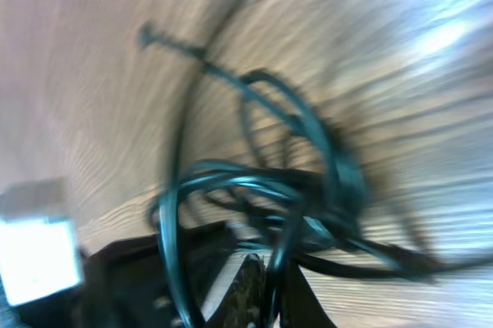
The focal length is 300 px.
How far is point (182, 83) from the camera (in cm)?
23.9
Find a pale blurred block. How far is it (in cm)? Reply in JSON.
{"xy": [30, 246], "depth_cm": 12.2}
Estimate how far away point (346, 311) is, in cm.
22.7
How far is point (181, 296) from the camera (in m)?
0.174
